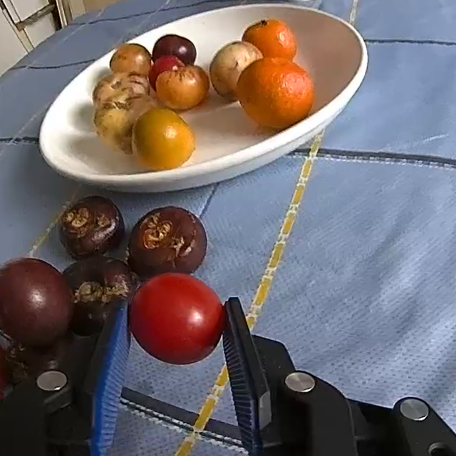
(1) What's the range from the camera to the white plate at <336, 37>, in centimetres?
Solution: Its depth is about 26.1 cm.
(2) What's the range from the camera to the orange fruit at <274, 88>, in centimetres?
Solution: Its depth is about 20.8 cm.
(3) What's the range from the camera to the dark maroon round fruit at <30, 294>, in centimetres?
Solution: Its depth is about 15.2 cm.
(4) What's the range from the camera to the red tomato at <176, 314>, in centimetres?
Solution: Its depth is about 11.0 cm.
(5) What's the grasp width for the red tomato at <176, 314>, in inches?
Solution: 1.1 in or so.
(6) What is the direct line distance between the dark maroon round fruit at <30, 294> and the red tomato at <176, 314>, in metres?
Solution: Roughly 0.075 m.
